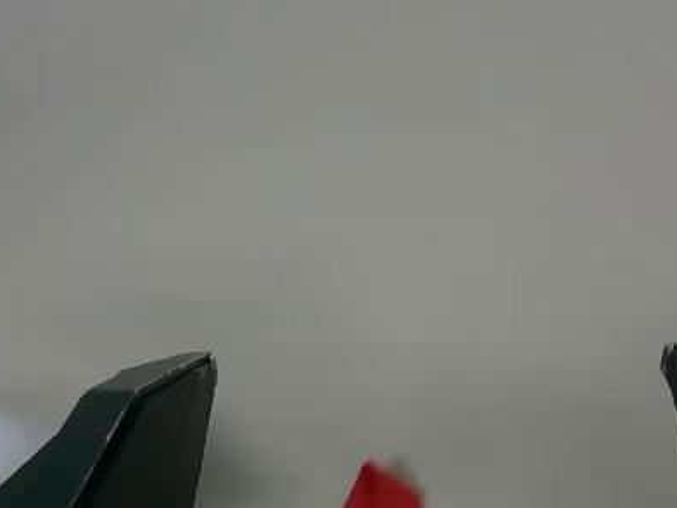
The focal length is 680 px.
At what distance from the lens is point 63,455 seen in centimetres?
6.7

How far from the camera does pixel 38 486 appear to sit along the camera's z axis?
0.064 metres

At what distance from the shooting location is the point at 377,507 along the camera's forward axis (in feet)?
0.644

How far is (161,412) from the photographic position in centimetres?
8.0

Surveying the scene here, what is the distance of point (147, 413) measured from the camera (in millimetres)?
76

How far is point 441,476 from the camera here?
19.9 cm

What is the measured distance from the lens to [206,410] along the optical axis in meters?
0.101

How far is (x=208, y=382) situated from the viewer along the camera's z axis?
0.337 ft
